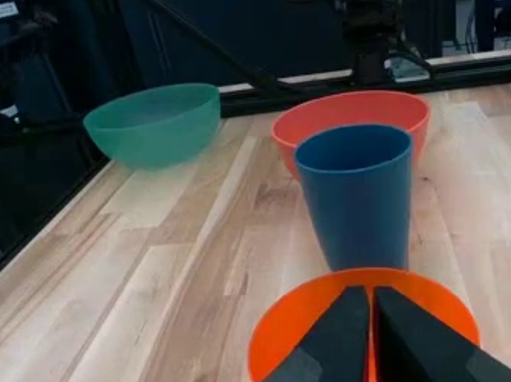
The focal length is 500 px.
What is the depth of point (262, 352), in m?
0.27
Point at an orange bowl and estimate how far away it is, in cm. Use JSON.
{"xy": [289, 320], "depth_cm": 29.0}
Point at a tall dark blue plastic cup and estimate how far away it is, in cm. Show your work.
Location: (367, 178)
Edge pixels: (305, 197), (409, 197)
Size in the image = 409 − 305 = 104 px
Real size ≈ 6.7 cm
Depth = focal length × real size ÷ size in the image = 500 × 6.7 ÷ 104 = 32.2 cm
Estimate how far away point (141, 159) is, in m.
0.60
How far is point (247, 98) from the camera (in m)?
0.78
